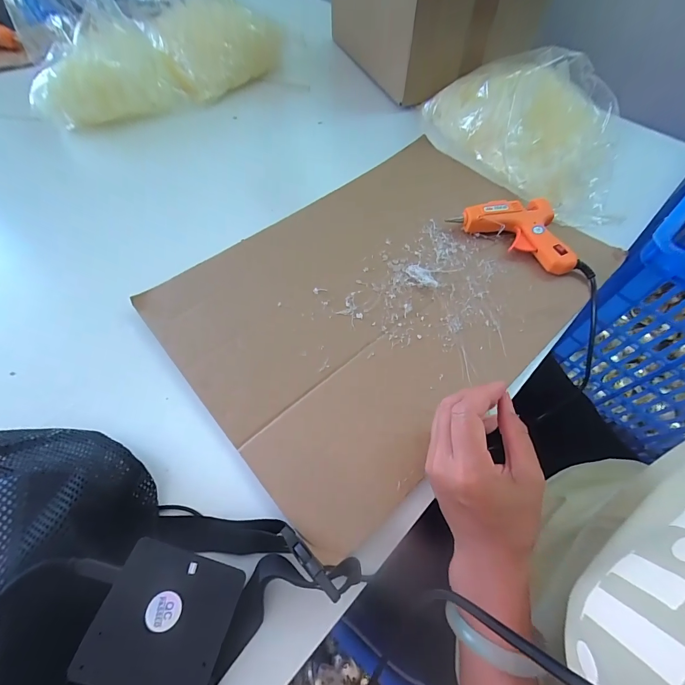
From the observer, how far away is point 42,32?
0.628m

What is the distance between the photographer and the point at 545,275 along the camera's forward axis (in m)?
0.422

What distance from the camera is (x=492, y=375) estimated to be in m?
0.346

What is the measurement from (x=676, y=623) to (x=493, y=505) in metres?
0.089

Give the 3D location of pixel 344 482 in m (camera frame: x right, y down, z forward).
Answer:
(0.002, 0.120, 0.295)

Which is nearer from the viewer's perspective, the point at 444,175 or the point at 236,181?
the point at 444,175

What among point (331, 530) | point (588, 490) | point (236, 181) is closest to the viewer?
point (331, 530)

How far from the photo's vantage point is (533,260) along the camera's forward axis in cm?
43.1

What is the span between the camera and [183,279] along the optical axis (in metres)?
0.400

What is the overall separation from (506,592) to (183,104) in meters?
0.812

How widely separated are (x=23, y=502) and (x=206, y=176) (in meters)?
0.689

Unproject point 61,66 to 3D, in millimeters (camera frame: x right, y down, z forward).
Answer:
(-429, -421, 526)

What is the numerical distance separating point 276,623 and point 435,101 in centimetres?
74.7

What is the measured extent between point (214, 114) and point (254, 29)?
0.222 m

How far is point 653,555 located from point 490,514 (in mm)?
86

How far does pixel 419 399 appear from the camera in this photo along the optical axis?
334mm

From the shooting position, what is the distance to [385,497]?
0.951ft

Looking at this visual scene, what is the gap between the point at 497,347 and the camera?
1.206 feet

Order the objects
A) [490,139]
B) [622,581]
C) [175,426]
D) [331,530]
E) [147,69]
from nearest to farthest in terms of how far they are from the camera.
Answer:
[622,581] < [331,530] < [175,426] < [490,139] < [147,69]

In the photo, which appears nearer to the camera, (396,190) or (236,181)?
(396,190)

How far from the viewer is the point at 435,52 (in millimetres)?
628

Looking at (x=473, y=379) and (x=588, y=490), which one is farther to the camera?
(x=588, y=490)

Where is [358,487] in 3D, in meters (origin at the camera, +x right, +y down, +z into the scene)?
(0.014, 0.124, 0.293)
